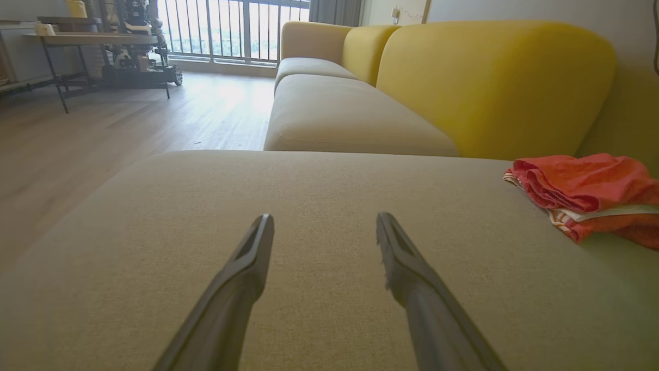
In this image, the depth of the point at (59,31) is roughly 79.1 inches.
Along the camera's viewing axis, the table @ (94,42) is 68.1 inches out.
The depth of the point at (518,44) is 26.8 inches.
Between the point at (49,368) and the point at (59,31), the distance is 119.0 inches.
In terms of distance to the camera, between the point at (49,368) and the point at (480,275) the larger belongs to the point at (480,275).
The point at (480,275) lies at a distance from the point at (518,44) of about 27.2 inches.
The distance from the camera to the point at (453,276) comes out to 10.4 inches.
